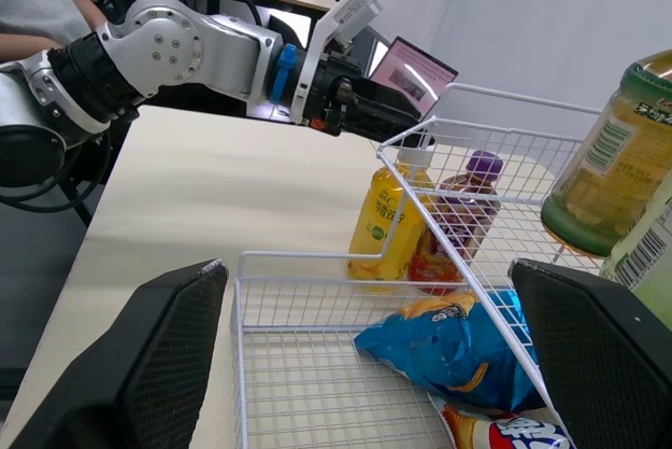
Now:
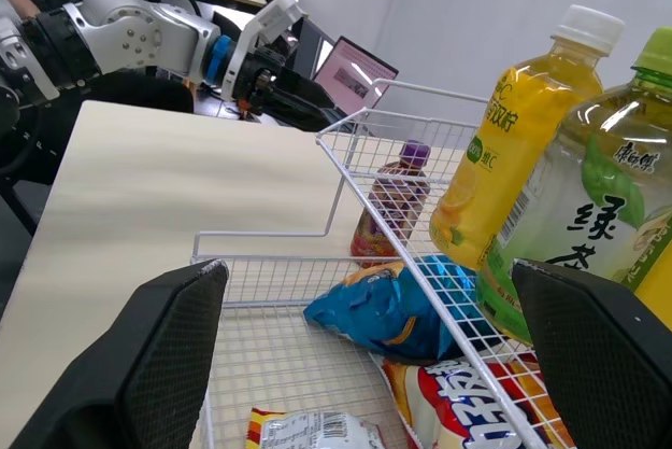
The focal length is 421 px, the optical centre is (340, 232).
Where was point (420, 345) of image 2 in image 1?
[492, 395]
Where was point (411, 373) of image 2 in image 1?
[480, 429]
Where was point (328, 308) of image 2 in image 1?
[384, 342]
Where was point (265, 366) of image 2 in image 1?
[310, 403]
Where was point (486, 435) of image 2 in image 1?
out of view
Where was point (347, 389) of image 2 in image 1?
[402, 435]
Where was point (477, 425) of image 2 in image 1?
out of view
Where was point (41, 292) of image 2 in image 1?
[82, 306]
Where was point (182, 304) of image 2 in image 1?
on the gripper
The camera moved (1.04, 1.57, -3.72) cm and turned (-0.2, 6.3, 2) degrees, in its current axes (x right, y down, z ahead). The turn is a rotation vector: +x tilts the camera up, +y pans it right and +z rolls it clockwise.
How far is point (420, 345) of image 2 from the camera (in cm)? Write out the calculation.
Match in image 1: (492, 395)
Lens distortion: small
Without the rotation = (492, 395) rotated by (0.2, -6.3, -2) degrees = (447, 384)
Disparity in y = 384 - 345 = 39 px
Pixels from centre = 384 - 232 = 152 px
Depth = (focal length × move down - pixels from centre × move ahead) / disparity = (421 × 1.57 - 152 × (-3.72)) / 39 = (660.97 - (-565.44)) / 39 = 1226.41 / 39 = 31.4 cm
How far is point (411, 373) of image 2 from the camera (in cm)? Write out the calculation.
Match in image 1: (480, 429)
Lens distortion: small
Without the rotation = (480, 429) rotated by (0.2, -6.3, -2) degrees = (436, 417)
Disparity in y = 417 - 373 = 44 px
Pixels from centre = 417 - 232 = 185 px
Depth = (focal length × move down - pixels from centre × move ahead) / disparity = (421 × 1.57 - 185 × (-3.72)) / 44 = (660.97 - (-688.2)) / 44 = 1349.17 / 44 = 30.7 cm
